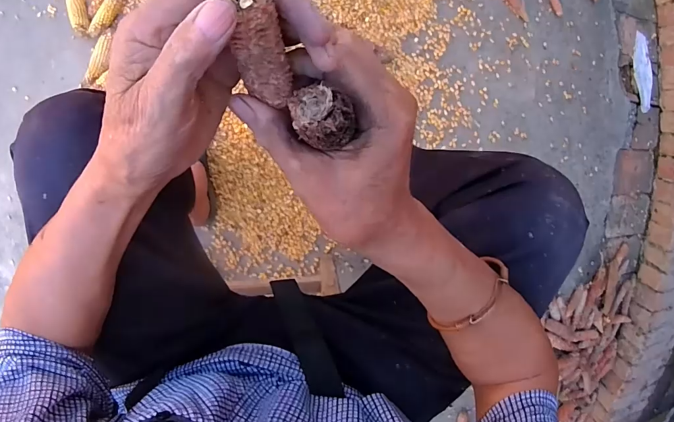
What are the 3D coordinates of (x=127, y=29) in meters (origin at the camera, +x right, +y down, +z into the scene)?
(-0.087, -0.076, 0.142)

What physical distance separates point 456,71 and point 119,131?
71.3 centimetres

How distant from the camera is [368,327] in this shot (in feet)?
1.381

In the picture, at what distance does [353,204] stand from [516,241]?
0.195 m

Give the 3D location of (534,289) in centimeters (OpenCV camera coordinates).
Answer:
(18.4, 7.8, 34.0)

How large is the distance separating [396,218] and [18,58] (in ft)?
2.852

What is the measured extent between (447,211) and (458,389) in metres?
0.200

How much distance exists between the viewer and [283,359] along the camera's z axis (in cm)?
38.1

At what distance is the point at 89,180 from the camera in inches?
7.70

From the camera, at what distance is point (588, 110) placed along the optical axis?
79.3cm

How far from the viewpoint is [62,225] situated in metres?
0.210

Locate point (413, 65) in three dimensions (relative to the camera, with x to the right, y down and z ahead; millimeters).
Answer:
(153, -267, 731)

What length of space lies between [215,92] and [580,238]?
0.335m

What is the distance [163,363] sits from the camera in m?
0.371

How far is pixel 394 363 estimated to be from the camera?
1.295 feet

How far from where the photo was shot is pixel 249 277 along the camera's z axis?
2.654 ft

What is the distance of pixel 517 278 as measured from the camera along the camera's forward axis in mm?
341
